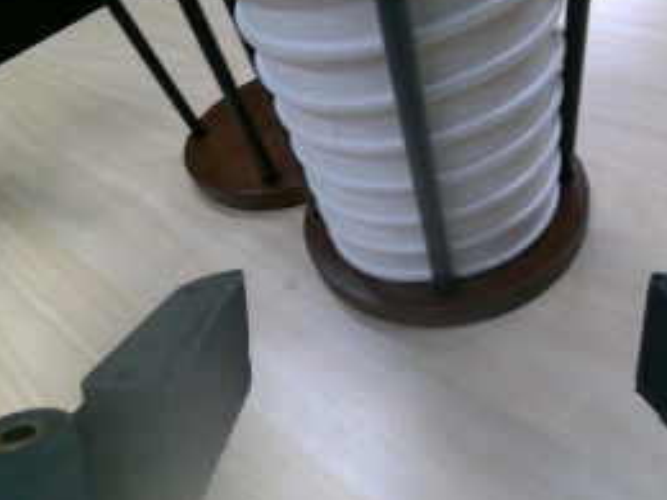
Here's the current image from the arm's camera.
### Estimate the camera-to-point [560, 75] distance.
15.6 cm

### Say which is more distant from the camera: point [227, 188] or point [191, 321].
point [227, 188]

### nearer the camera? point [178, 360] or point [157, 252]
point [178, 360]

